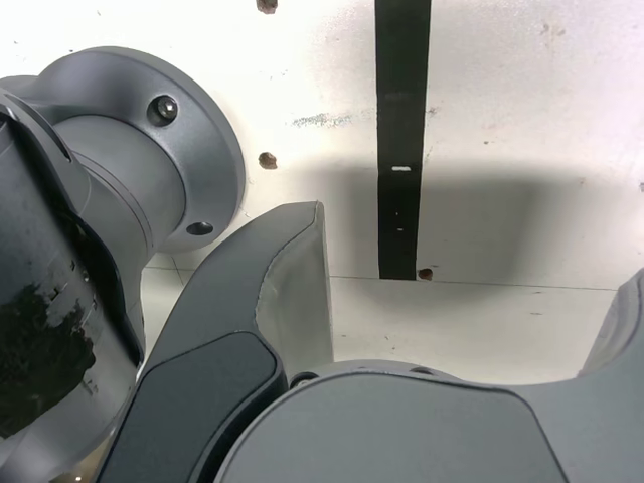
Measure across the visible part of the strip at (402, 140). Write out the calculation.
Physical size: about 2.0 cm
Edge pixels: (377, 140), (423, 140)
Size in the image = 423 - 377 = 46 px
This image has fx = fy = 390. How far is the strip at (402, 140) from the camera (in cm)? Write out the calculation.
Depth = focal length * physical size / size in the image = 390 * 2.0 / 46 = 17.0 cm
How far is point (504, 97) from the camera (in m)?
0.155
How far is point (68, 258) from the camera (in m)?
0.122
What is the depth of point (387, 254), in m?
0.212
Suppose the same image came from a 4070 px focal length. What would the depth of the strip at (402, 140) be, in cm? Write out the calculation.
Depth = focal length * physical size / size in the image = 4070 * 2.0 / 46 = 177.0 cm
